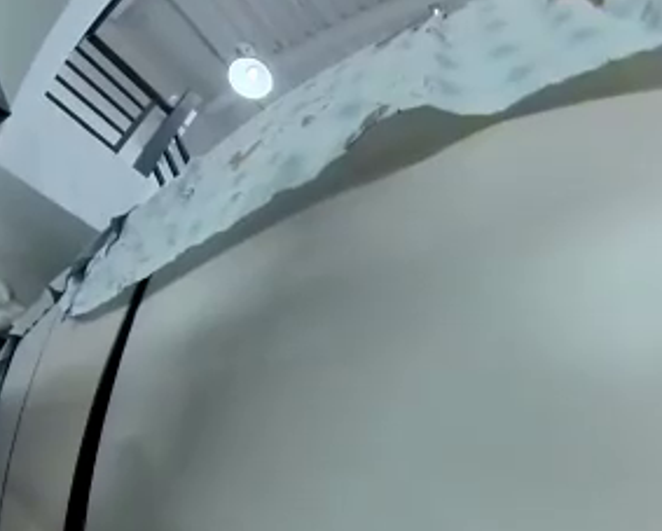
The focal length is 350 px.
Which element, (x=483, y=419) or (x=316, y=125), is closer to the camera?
(x=483, y=419)

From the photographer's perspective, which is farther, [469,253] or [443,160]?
[443,160]

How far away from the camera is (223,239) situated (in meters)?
0.537

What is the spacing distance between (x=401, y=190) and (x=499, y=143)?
96mm

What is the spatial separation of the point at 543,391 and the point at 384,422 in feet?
0.328

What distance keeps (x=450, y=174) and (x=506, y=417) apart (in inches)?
8.51

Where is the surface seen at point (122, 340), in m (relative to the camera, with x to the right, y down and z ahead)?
(-0.388, 0.118, 0.623)

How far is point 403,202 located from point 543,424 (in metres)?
0.225

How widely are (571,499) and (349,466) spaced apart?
136mm

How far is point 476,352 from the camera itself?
0.631ft

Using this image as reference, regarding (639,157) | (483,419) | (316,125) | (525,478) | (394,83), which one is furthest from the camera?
(316,125)

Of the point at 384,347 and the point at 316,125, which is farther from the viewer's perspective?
the point at 316,125

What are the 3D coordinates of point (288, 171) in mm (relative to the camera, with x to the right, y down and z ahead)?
(-54, -119, 468)

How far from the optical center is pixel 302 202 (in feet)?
1.431

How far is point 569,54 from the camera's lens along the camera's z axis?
0.893 ft

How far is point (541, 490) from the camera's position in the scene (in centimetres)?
12.5

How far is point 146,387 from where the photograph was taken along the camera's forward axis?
46.2 cm

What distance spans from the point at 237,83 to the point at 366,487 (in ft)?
13.454

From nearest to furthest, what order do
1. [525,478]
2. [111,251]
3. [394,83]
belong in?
[525,478], [394,83], [111,251]

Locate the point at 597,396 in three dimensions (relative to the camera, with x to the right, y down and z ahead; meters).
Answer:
(0.131, 0.059, 0.134)

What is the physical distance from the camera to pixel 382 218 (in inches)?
12.70

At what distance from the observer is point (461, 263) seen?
9.37 inches

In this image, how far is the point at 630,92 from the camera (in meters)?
0.233
